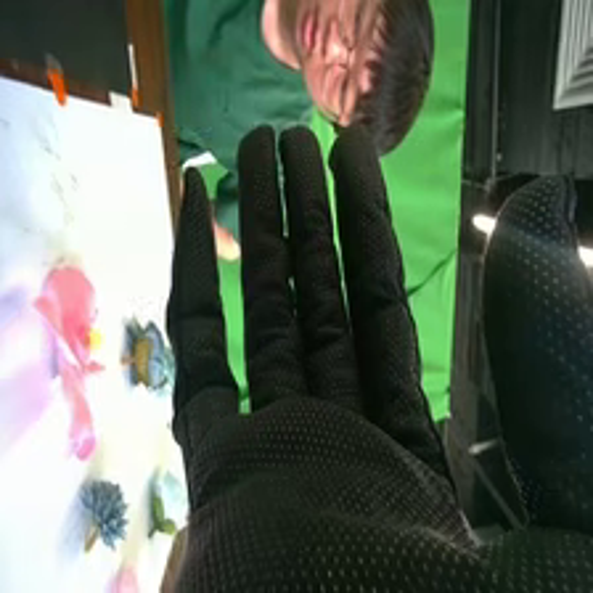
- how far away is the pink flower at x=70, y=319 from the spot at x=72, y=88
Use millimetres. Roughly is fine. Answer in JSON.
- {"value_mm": 106}
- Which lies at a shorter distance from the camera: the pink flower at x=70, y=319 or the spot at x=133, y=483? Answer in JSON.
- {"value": "pink flower at x=70, y=319"}
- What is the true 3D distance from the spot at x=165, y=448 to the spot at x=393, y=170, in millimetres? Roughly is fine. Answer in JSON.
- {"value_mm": 1493}
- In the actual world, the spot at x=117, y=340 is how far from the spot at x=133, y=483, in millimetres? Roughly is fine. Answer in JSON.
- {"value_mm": 84}
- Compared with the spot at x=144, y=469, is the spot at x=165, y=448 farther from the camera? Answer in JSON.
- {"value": true}
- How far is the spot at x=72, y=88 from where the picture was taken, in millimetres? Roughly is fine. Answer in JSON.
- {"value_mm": 237}
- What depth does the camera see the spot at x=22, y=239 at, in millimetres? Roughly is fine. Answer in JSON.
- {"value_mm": 182}
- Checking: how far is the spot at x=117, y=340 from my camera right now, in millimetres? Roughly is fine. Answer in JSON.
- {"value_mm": 280}
